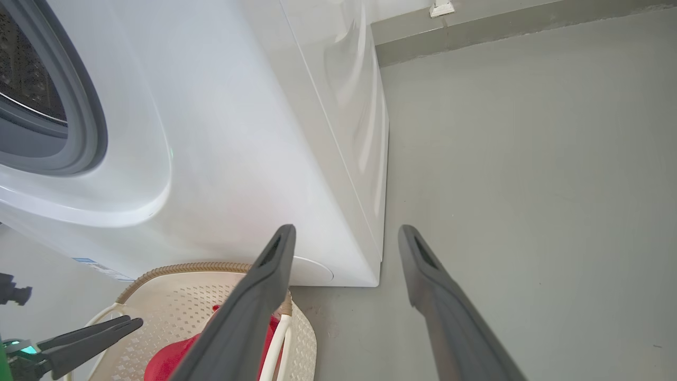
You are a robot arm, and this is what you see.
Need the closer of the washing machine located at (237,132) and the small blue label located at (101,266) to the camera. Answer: Going with the washing machine.
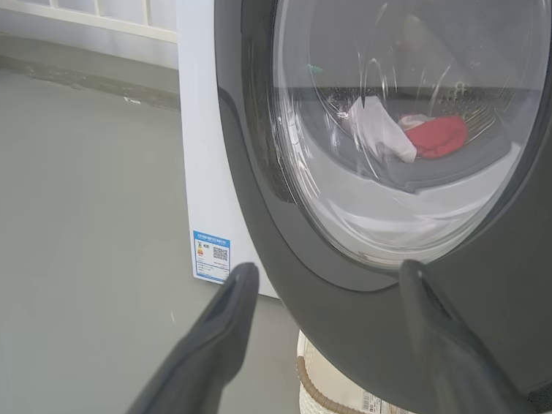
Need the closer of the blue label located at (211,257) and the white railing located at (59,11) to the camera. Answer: Going with the blue label.
